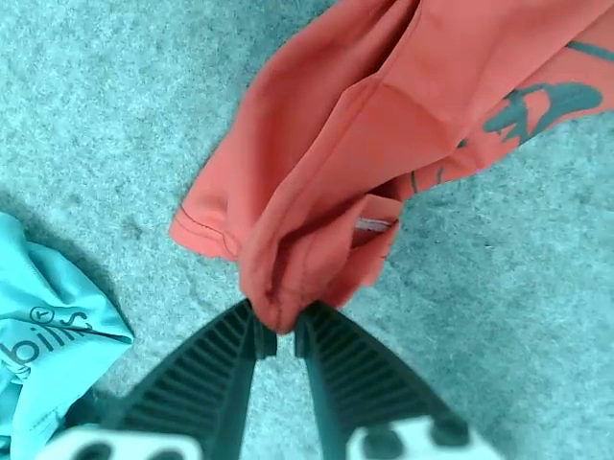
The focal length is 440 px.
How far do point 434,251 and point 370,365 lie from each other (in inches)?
5.05

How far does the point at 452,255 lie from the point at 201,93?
139mm

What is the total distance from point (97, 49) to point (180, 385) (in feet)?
0.505

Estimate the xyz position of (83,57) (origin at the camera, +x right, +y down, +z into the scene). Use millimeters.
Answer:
(-90, -71, 185)

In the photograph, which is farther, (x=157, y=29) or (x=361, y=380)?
(x=157, y=29)

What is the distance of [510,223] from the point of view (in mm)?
205

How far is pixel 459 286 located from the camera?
0.717ft

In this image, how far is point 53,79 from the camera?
18.9 centimetres

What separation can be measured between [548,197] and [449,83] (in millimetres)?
91

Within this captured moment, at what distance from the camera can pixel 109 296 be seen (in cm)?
23.1

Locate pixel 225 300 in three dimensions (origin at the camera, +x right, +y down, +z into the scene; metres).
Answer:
(-0.037, 0.039, 0.228)

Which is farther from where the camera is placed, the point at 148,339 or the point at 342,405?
the point at 148,339

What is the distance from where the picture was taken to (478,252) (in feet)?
0.692

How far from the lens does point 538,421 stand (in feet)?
0.820

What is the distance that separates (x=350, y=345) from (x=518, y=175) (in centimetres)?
13.3

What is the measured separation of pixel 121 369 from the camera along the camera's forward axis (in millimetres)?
249

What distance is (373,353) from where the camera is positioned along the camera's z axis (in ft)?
0.323

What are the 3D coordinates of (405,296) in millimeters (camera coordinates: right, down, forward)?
(55, 36, 223)

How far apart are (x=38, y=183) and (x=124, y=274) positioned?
0.059m

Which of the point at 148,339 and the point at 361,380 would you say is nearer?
the point at 361,380

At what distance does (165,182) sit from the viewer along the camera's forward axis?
205 millimetres
